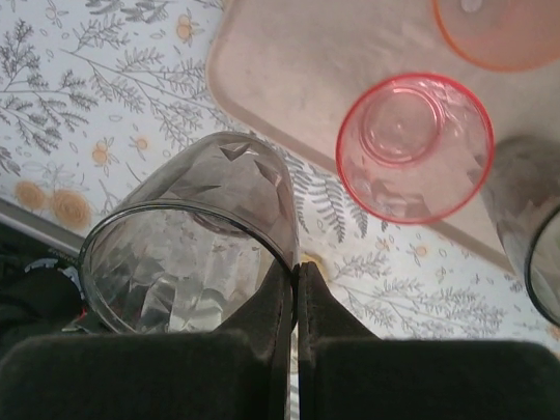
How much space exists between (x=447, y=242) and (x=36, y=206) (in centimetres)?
37.4

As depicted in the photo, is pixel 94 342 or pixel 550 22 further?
pixel 550 22

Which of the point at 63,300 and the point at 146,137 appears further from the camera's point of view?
the point at 63,300

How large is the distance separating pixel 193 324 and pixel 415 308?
256mm

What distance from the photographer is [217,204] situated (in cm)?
12.2

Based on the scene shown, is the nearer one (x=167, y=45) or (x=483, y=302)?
(x=167, y=45)

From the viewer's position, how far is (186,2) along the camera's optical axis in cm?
30.2

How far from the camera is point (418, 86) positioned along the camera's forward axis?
0.943ft

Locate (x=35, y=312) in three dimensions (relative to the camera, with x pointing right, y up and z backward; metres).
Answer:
(-0.206, -0.087, -0.352)

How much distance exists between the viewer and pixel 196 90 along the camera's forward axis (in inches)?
12.77

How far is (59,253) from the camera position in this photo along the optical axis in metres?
0.406

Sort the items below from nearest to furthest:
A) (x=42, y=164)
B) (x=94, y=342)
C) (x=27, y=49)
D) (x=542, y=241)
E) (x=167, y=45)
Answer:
(x=94, y=342) → (x=542, y=241) → (x=167, y=45) → (x=27, y=49) → (x=42, y=164)

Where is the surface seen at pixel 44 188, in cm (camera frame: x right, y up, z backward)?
(-21.7, 2.0, -38.6)

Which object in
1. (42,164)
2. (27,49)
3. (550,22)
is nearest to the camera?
(550,22)

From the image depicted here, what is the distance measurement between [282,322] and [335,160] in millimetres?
238

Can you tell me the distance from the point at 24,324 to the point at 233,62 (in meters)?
0.262

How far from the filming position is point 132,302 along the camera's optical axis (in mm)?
149

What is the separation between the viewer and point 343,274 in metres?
0.358

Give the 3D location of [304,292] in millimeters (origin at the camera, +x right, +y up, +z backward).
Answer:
(6, -22, -107)

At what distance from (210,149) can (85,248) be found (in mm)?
61

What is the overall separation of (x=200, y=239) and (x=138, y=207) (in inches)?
2.36

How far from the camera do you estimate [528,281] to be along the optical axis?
181 mm

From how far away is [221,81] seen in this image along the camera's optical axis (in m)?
0.315
